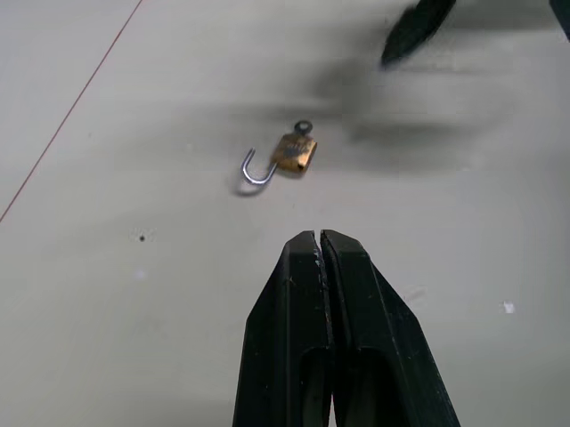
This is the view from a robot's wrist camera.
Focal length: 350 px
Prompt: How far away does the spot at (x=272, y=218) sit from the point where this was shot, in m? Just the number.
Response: 0.20

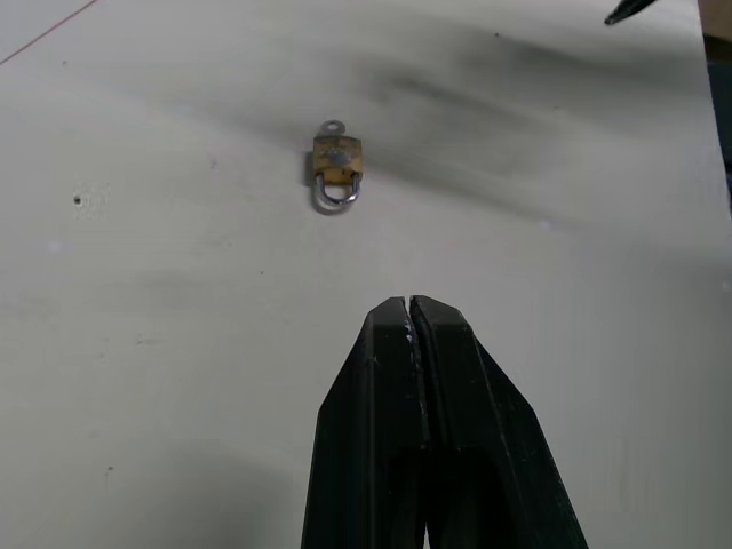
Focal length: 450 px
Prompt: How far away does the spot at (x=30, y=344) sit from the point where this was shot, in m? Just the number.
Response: 0.15

